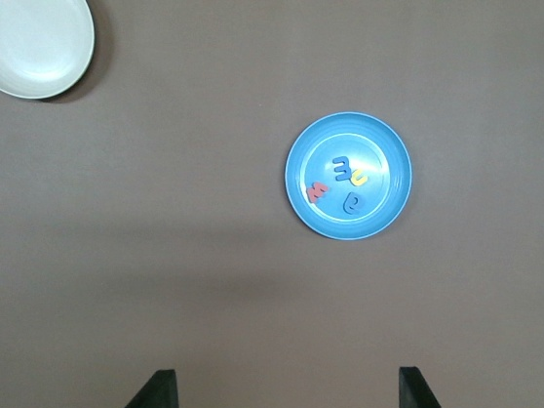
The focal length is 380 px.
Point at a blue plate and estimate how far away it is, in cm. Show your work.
Pixel: (378, 145)
Edge pixels: (348, 112), (348, 239)
Apparent size = 239 - 112 = 127 px
Actual size ≈ 19.6 cm
Distance from the camera = focal length × actual size / apparent size = 380 × 19.6 / 127 = 58.6 cm
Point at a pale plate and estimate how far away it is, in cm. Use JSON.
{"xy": [44, 44], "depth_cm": 57.6}
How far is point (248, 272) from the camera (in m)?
0.63
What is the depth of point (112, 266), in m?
0.63
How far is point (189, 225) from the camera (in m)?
0.62
